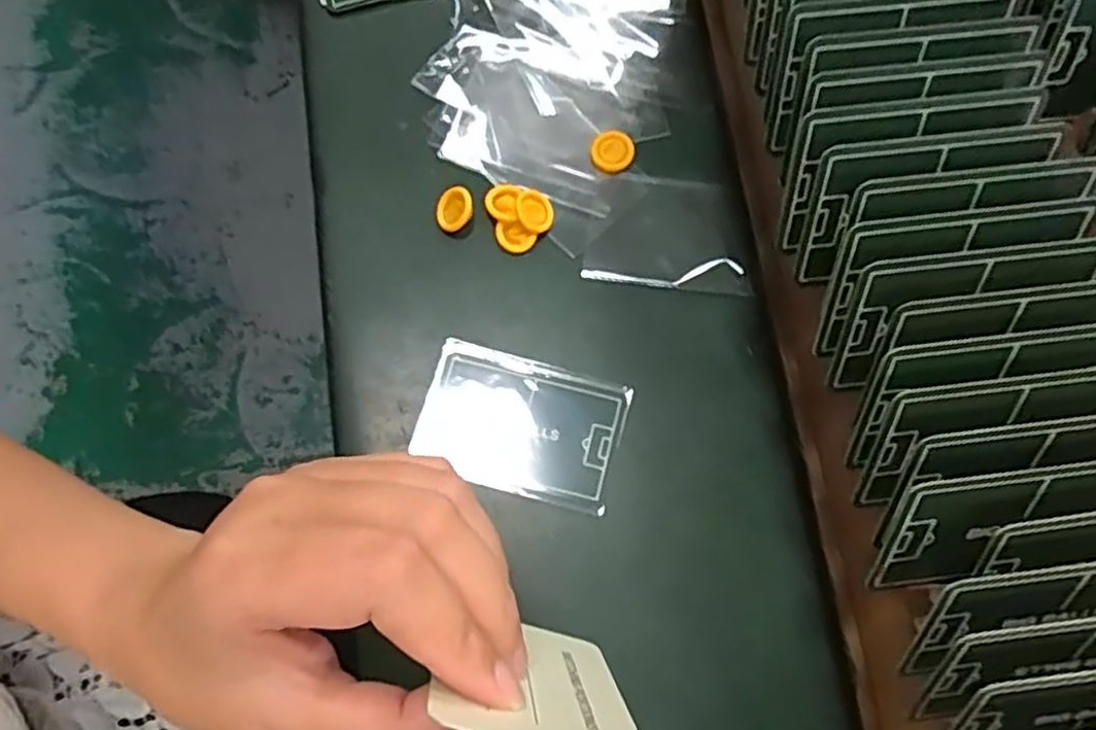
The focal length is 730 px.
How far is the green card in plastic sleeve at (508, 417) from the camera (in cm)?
32.6
